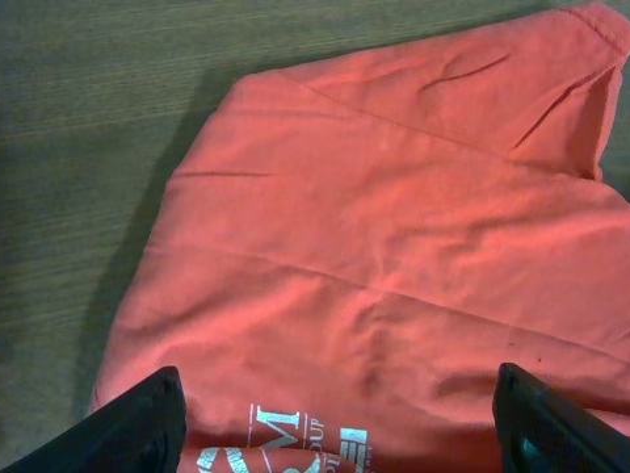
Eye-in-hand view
Query: Tell me the distance between the camera and the surface at x=282, y=179. I need it in cm. Just the number.
Result: 24.3
Query: What distance is the surface at x=200, y=163 from the camera at in cm? Just the number.
Result: 23.7
Query: what is distance of the surface at x=146, y=285 to the camera
I need it in cm. Just the number.
Result: 22.5
Query: What's the camera depth reading for the surface at x=247, y=59 in cm? Just the number.
Result: 25.4
Query: How far is the surface at x=427, y=379 from where the picture was taken in cm? Just the number.
Result: 23.8
Query: I want to know how far the surface at x=118, y=137 is from the camera. I need it in cm. Just the number.
Result: 24.7
Query: distance camera the surface at x=368, y=386
I need it in cm. Just the number.
Result: 23.6
